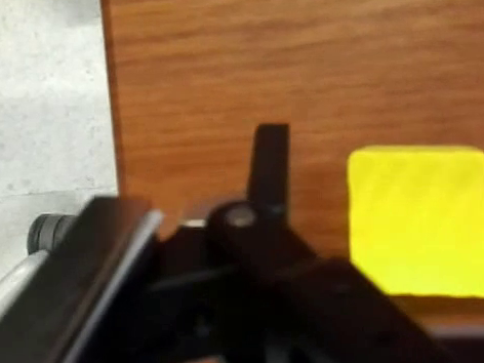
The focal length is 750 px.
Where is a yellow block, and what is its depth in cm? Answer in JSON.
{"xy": [417, 186], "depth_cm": 16.8}
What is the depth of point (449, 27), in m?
0.192
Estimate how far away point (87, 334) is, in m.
0.092
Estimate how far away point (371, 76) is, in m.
0.194
